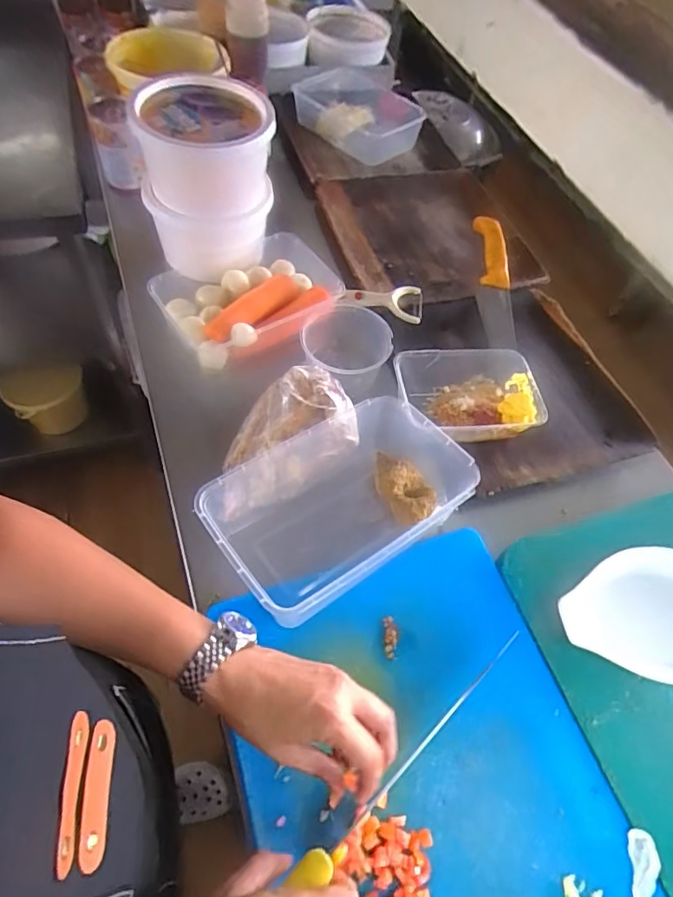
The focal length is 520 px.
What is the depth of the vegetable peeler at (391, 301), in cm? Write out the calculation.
Edge pixels: (340, 295), (422, 319)
Physical size ≈ 12.3 cm
Size in pixels = sqrt((422 - 340)^2 + (319 - 295)^2) = 85 px
Distance from the camera = focal length * physical size / size in pixels = 520 * 12.3 / 85 = 75.2 cm
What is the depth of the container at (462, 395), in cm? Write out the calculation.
Edge pixels: (401, 396), (540, 393)
Physical size ≈ 17.3 cm
Size in pixels = sqrt((540 - 401)^2 + (396 - 393)^2) = 139 px
Distance from the camera = focal length * physical size / size in pixels = 520 * 17.3 / 139 = 64.7 cm
